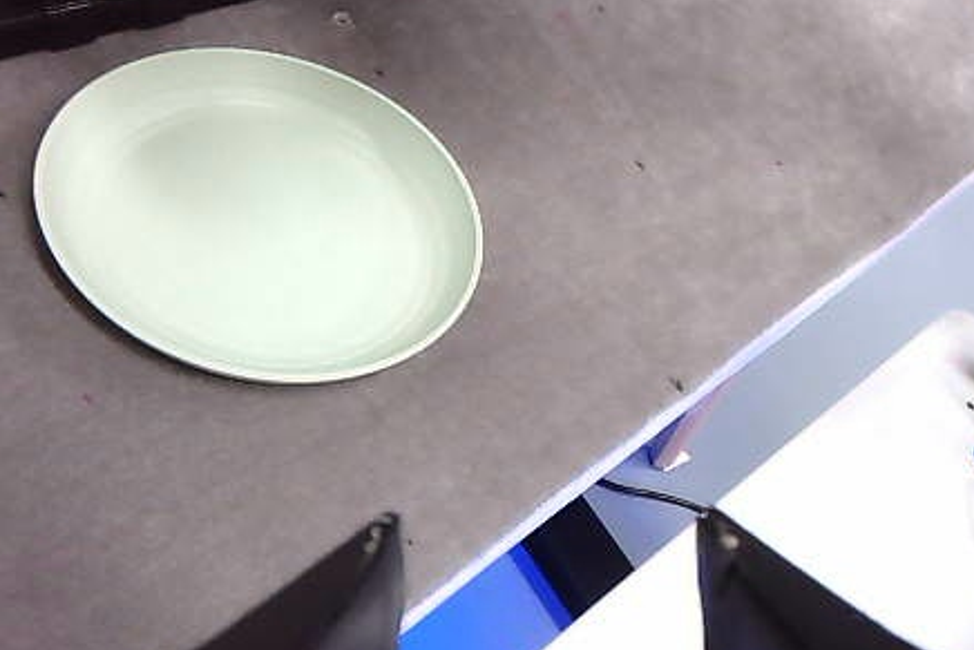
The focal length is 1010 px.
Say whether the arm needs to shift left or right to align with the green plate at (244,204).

left

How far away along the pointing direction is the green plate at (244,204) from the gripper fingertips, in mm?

approx. 365 millimeters

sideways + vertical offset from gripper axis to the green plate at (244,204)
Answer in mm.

left by 147 millimeters, then down by 38 millimeters

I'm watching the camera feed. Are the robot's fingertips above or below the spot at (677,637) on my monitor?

above

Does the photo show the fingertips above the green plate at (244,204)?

no

